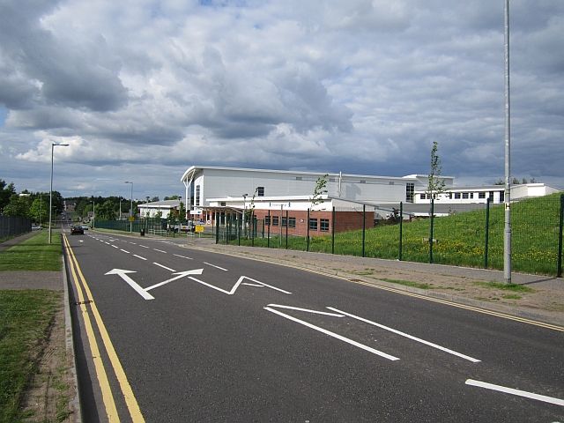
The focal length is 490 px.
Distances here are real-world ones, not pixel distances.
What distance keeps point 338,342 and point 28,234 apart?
60127 millimetres

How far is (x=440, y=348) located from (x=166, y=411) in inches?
162

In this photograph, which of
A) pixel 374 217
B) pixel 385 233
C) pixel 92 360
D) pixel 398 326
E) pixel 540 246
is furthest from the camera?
pixel 374 217

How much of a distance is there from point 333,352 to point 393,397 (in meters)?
1.74

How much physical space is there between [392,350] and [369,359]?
2.02 ft

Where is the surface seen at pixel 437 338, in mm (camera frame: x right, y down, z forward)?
(2414, 1976, 7652)

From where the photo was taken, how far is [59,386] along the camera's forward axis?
17.2 ft

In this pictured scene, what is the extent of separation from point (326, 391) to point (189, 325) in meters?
3.86

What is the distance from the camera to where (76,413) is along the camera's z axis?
4.51 m

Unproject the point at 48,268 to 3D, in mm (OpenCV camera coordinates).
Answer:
(-8214, 1995, 17312)

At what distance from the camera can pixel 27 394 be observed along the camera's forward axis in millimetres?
4961

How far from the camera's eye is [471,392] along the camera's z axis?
5.27 m

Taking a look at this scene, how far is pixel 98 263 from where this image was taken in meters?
21.4

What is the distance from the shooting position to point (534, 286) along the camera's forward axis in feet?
41.4

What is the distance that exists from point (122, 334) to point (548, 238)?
1963 cm

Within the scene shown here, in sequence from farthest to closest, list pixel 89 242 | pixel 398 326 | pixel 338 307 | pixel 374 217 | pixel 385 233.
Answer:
pixel 374 217
pixel 89 242
pixel 385 233
pixel 338 307
pixel 398 326

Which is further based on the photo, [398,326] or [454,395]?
[398,326]

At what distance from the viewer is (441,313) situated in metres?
9.88

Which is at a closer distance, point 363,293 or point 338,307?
point 338,307

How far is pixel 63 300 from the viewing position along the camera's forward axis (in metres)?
10.7

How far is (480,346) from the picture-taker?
7.21 meters

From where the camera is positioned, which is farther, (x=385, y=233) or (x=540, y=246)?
(x=385, y=233)

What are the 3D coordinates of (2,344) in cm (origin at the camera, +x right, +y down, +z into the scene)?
(-377, 179, 664)
